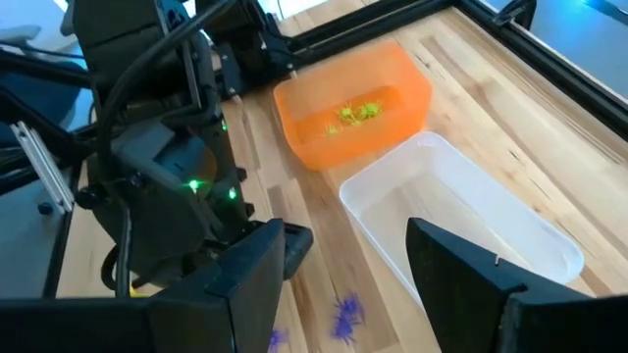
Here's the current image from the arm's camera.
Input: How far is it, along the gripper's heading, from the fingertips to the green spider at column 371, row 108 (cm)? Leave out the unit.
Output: 37.3
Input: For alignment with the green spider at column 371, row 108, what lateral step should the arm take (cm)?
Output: right: 6.3
